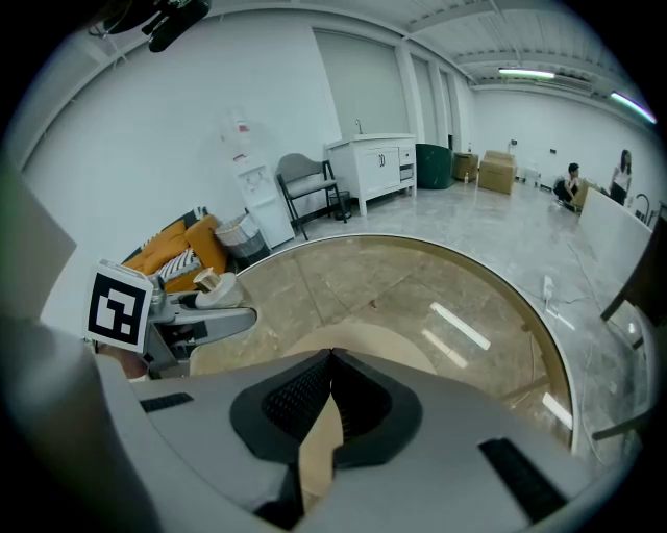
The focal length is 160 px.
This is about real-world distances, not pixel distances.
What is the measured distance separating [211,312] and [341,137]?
208.8 cm

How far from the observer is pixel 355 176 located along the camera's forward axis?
140.6 centimetres

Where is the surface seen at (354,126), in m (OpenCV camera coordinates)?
(0.272, -1.867, 1.656)

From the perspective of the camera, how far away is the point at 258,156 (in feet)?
3.500

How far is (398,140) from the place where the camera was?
1.384 metres

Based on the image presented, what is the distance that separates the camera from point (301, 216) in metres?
1.789

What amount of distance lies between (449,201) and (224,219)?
2.549m

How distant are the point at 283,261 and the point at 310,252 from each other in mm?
66

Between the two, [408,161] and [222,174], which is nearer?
[222,174]

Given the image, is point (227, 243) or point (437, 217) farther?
point (437, 217)

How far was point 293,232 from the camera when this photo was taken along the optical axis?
153.3 cm

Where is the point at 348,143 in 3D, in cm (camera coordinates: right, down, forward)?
(13.3, -115.2, 122.8)

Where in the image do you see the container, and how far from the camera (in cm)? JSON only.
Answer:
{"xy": [215, 290], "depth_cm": 16.3}

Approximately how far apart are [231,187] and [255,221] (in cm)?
46.7

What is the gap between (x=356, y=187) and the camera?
58.58 inches

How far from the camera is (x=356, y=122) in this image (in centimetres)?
147.7

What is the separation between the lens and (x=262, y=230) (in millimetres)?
1342
